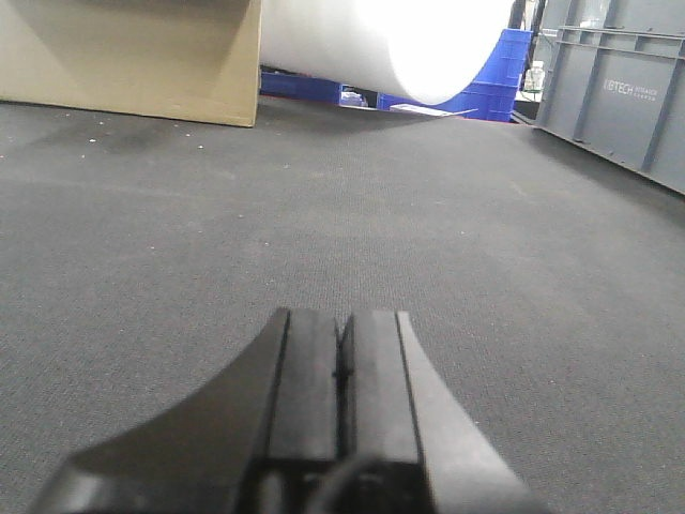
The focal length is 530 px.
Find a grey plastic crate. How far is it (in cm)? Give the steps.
Pixel: (614, 88)
Opposite edges: (610, 159), (623, 32)
Span in pixels = √((623 − 610)² + (159 − 32)²) = 128 px
Actual span ≈ 22.6 cm
Distance from the camera = focal length × actual span / span in pixels = 530 × 22.6 / 128 = 93.6 cm
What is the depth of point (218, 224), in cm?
53.5
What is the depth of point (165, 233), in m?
0.50
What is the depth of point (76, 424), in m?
0.27
